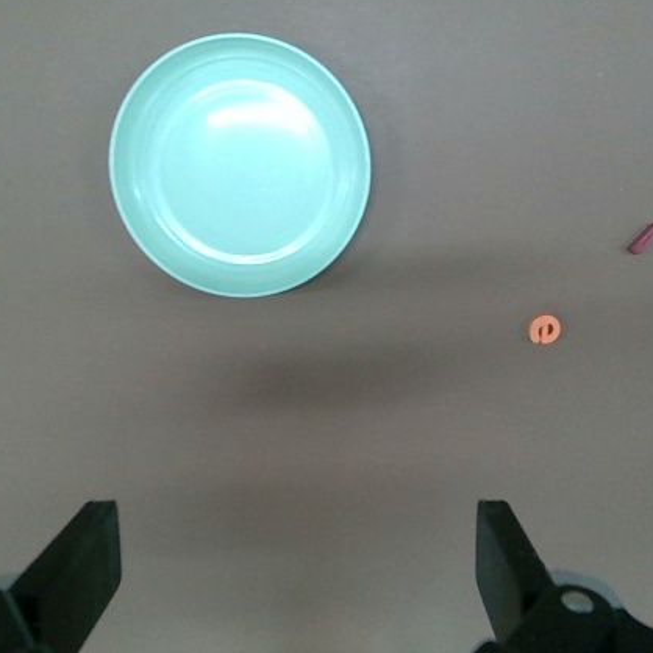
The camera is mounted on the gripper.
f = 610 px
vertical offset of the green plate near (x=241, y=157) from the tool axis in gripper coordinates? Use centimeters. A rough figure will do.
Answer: The gripper should go 13 centimeters up.
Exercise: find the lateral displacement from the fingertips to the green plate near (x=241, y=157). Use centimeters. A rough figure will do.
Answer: 7 centimeters to the left or so.
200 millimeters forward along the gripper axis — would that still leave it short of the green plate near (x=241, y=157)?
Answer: Yes
